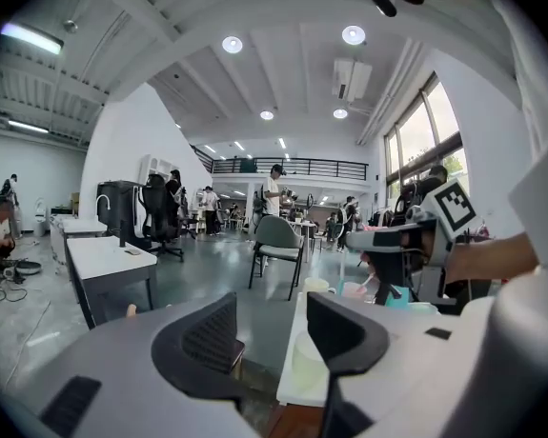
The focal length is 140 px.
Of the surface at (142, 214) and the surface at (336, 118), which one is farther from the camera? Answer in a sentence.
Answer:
Ranking the surface at (336, 118) and the surface at (142, 214) by depth, the farther comes out as the surface at (336, 118).
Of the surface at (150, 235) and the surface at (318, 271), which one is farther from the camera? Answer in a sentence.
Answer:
Ranking the surface at (318, 271) and the surface at (150, 235) by depth, the farther comes out as the surface at (318, 271).
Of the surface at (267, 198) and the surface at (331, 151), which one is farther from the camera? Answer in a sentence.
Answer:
Ranking the surface at (331, 151) and the surface at (267, 198) by depth, the farther comes out as the surface at (331, 151).
